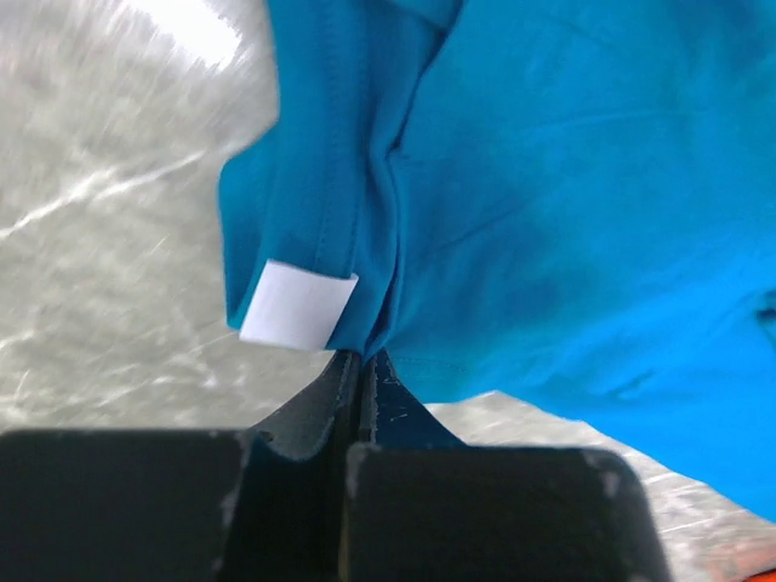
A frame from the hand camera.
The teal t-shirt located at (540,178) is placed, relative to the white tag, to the right in this shot.
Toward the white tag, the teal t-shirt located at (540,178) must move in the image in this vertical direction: down.
